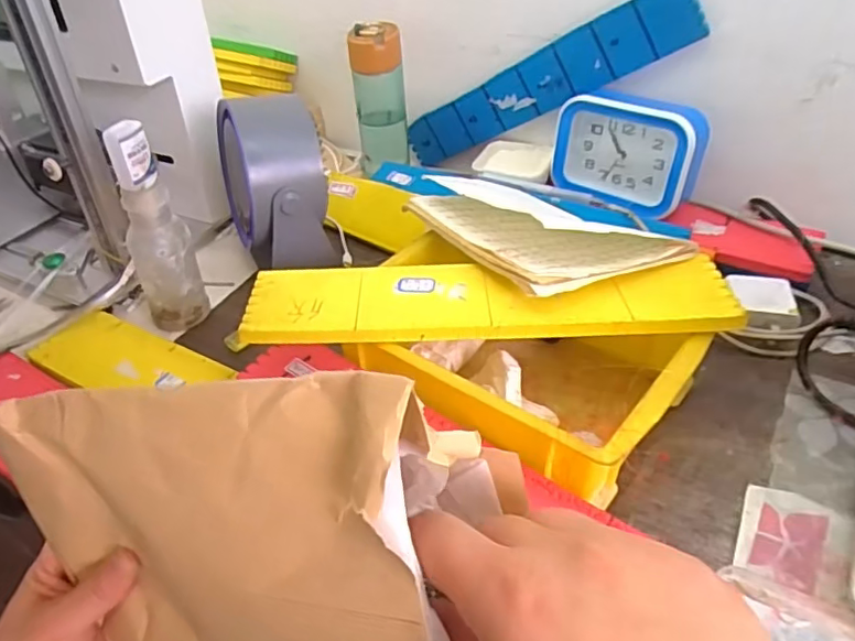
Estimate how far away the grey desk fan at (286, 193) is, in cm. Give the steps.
Endpoints: (258, 96), (292, 268)
Real span ~ 17.6 cm
Apparent span = sqrt((292 - 258)**2 + (268 - 96)**2) = 175 px
Focal length ~ 620 px
Distance from the camera = focal length * real span / apparent span = 620 * 17.6 / 175 = 62.4 cm
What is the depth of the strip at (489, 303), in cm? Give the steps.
Endpoints: (243, 313), (735, 296)
Real span ~ 37.0 cm
Apparent span = sqrt((735 - 243)**2 + (313 - 296)**2) = 492 px
Distance from the camera = focal length * real span / apparent span = 620 * 37.0 / 492 = 46.6 cm
